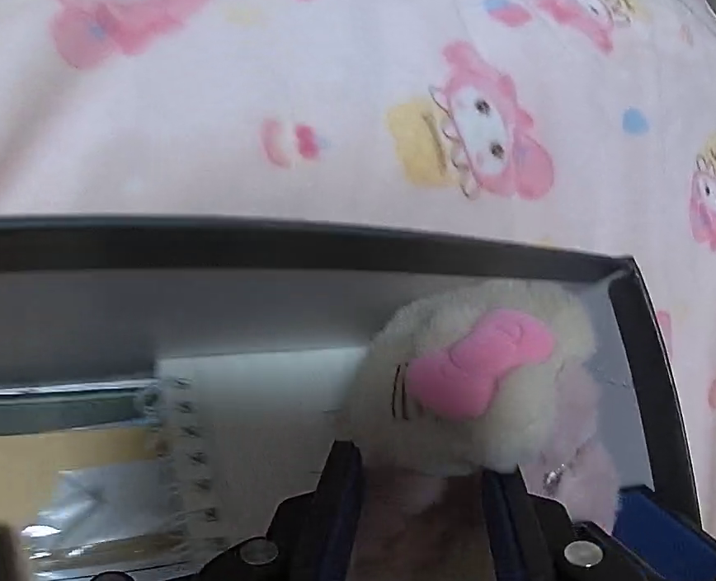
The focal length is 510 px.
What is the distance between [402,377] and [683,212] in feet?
0.828

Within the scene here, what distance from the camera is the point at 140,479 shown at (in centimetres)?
12.0

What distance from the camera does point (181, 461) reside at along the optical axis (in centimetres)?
12.7

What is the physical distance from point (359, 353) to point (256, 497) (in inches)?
2.26

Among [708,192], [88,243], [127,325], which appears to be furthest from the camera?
[708,192]

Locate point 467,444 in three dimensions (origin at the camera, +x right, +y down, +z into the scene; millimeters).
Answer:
(22, 32, 100)

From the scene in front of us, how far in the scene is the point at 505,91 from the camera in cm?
22.9

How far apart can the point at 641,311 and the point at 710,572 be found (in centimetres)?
8.0

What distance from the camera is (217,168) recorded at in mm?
163

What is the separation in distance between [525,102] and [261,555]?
0.231 m

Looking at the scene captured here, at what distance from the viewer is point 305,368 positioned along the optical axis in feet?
0.503

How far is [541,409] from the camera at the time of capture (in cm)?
9.9

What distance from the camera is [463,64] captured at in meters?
0.225

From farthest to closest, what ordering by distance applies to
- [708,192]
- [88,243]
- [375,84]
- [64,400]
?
[708,192] > [375,84] > [64,400] > [88,243]

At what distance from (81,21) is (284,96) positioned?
93 millimetres

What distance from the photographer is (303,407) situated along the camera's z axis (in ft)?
0.487

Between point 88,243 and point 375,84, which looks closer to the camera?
point 88,243

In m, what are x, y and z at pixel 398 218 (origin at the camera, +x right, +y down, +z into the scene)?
(0.015, -0.027, 0.188)

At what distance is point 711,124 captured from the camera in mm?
291

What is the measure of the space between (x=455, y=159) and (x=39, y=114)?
166 millimetres

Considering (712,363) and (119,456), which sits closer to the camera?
(119,456)

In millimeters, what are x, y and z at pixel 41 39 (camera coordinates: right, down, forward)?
(-124, -97, 150)

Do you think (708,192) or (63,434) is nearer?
(63,434)
